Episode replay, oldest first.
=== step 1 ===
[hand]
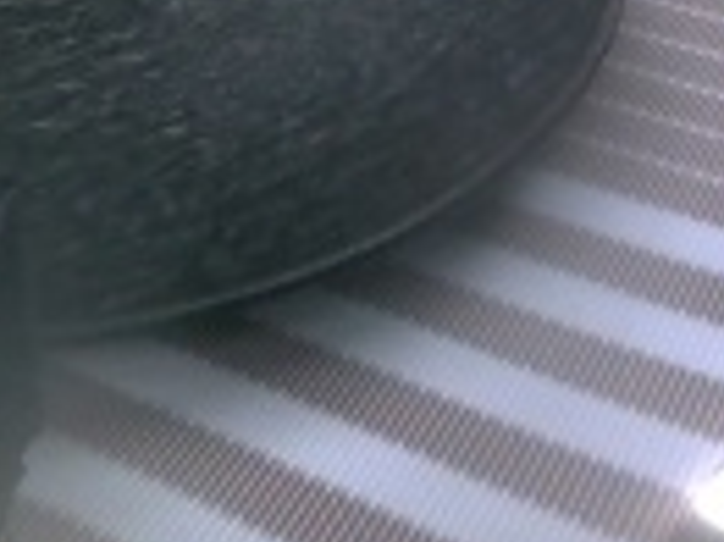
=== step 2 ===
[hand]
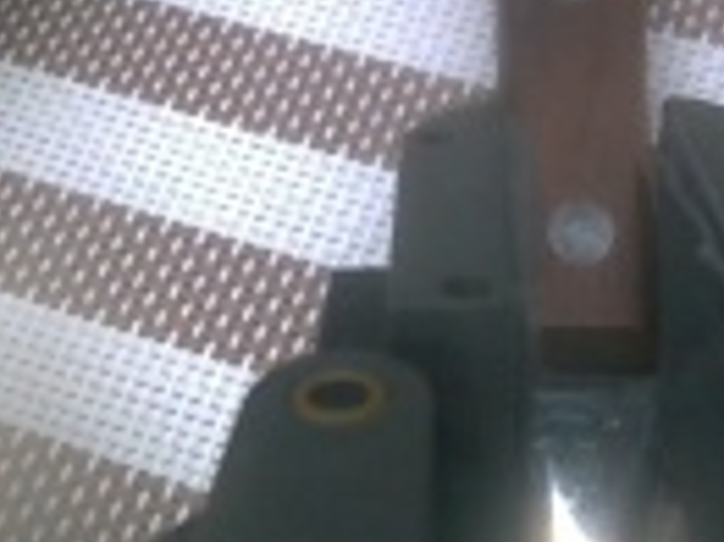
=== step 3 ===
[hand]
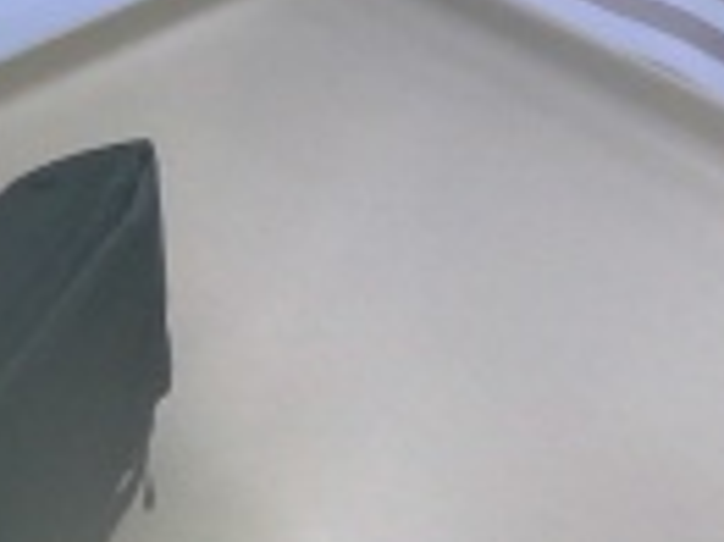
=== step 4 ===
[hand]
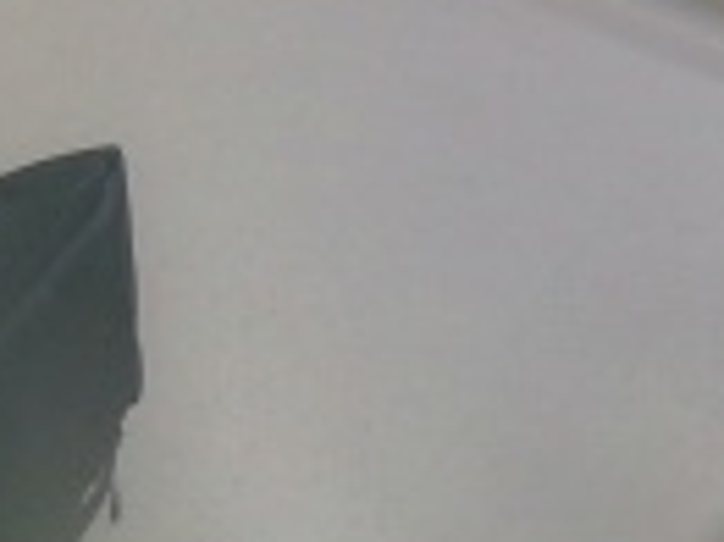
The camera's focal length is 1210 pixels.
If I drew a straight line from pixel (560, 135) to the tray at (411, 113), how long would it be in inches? They're about 1.2 inches apart.
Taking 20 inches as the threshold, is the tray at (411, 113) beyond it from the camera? No
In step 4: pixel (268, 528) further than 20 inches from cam No
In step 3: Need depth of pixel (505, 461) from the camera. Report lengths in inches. Estimated at 8.1 inches.
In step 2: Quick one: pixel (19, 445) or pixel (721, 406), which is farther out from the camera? Pixel (19, 445) is farther.
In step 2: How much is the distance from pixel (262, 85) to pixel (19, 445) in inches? 1.6 inches or so.
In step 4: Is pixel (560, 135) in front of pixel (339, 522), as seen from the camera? No
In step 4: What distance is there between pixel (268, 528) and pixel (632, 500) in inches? It comes to 1.9 inches.
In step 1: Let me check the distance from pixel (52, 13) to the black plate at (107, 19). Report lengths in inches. Looks like 0.5 inches.
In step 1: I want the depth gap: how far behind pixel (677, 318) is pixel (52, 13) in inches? Around 2.7 inches deeper.
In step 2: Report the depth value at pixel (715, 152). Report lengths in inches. About 3.3 inches from the camera.
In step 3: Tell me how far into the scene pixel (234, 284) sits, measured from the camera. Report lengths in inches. Its depth is about 10.1 inches.
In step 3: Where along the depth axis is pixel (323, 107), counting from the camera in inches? Roughly 11.8 inches from the viewpoint.
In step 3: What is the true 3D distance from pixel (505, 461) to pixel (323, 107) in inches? Looks like 4.9 inches.
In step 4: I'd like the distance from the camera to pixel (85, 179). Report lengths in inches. The camera is 3.6 inches from pixel (85, 179).
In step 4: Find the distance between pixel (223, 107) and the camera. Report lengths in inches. Its depth is about 9.4 inches.
